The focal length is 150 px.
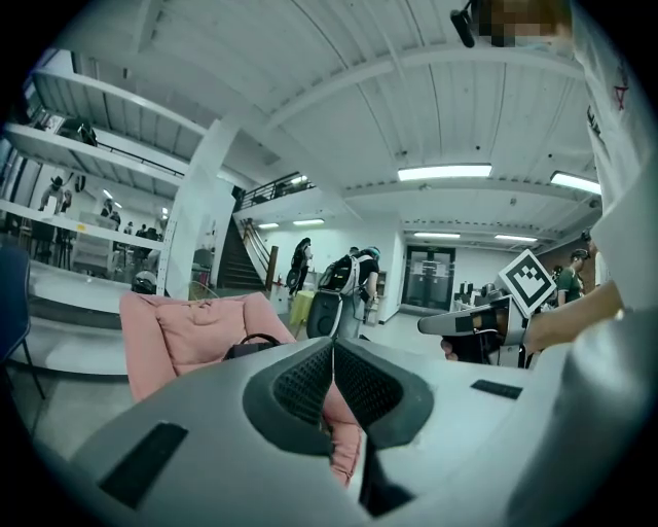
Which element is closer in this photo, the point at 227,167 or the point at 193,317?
the point at 193,317

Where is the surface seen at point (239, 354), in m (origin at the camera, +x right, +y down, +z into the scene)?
(-0.251, 0.258, 0.353)

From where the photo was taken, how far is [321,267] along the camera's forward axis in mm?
4534

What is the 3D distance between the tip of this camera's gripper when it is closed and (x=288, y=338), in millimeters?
684

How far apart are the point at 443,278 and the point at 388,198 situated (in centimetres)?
390.3

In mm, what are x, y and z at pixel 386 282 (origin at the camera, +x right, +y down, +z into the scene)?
(1341, 532, 3642)

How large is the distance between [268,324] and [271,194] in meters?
5.621

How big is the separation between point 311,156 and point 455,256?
5.576 meters

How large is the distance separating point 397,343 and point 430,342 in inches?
32.57

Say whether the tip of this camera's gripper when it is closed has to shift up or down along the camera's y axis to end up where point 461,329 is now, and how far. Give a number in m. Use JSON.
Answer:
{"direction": "down", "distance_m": 0.033}

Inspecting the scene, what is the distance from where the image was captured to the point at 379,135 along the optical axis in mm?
1673

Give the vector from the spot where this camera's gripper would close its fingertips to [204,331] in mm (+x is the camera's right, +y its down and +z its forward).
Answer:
(-460, 202, 327)

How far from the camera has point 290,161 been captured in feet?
7.064

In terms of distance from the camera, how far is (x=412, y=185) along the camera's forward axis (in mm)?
2438

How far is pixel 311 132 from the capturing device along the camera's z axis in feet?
5.917

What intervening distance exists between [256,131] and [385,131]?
164.7cm

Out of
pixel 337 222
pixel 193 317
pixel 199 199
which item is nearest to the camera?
pixel 193 317

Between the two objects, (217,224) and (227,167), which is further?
(227,167)

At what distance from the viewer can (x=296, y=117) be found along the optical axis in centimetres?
156.5

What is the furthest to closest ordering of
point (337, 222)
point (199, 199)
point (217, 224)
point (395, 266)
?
point (337, 222)
point (395, 266)
point (217, 224)
point (199, 199)

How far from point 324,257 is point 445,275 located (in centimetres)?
444.1

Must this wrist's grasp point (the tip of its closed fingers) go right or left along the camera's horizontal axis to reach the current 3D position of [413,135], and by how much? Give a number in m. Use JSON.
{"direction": "right", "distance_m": 1.046}

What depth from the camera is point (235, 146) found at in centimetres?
521.0

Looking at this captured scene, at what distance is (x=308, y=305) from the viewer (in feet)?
6.006

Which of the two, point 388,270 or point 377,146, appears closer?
point 377,146

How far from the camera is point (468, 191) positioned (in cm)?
219.1

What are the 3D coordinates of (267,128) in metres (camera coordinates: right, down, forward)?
(-0.814, -1.715, 1.573)
